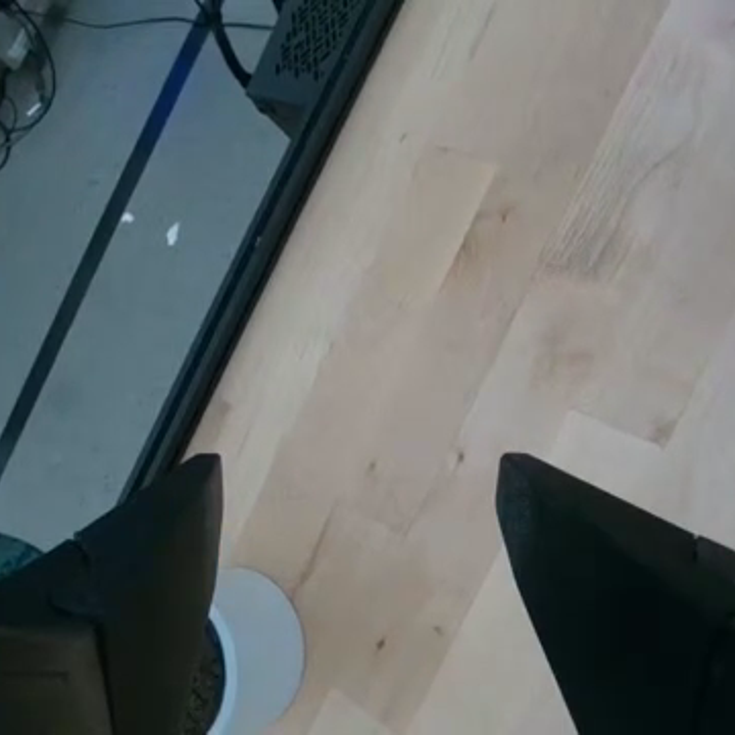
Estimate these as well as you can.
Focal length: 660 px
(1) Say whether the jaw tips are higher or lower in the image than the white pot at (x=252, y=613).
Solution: higher
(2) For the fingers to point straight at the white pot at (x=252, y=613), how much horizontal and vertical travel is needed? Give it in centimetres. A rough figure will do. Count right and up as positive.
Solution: -4, -19
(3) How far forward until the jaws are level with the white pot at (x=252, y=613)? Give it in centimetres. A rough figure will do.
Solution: 19
